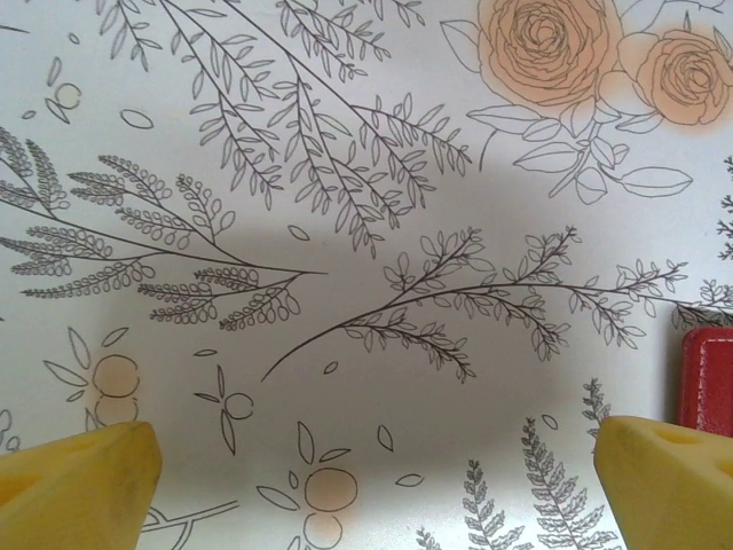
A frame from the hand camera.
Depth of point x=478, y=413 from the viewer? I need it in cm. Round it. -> 11
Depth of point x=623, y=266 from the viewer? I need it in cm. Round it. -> 12
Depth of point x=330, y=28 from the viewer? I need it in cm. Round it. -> 11
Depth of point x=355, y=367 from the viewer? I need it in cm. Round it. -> 11
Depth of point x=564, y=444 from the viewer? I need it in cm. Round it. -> 11
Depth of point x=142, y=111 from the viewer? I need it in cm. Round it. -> 11
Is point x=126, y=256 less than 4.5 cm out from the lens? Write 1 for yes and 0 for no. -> 0
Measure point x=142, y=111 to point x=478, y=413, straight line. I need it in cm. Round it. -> 11
